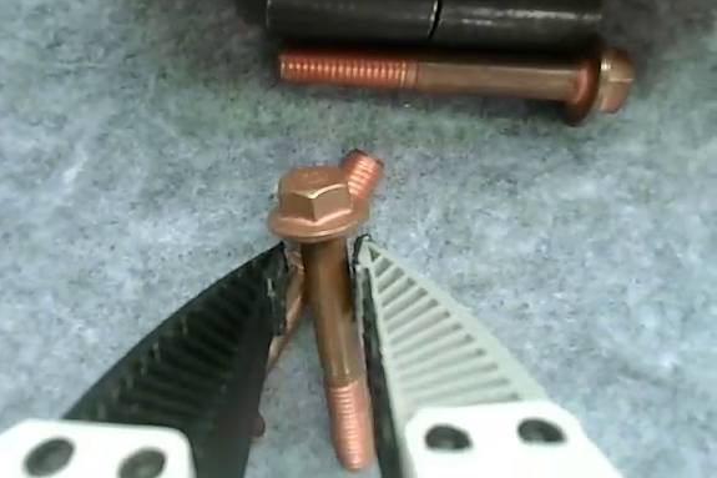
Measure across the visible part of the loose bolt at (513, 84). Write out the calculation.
Physical span ≈ 6.5 cm
Endpoints: (322, 84), (630, 85)
Apparent span = sqrt((630 - 322)^2 + (85 - 84)^2) = 308 px
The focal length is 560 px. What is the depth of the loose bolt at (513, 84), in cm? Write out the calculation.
Depth = focal length * physical span / apparent span = 560 * 6.5 / 308 = 11.8 cm
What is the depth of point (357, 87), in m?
0.129
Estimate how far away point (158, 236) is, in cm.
12.9
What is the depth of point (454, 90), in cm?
12.4
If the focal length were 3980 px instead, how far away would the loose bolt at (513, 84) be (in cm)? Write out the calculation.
Depth = focal length * physical span / apparent span = 3980 * 6.5 / 308 = 84.0 cm
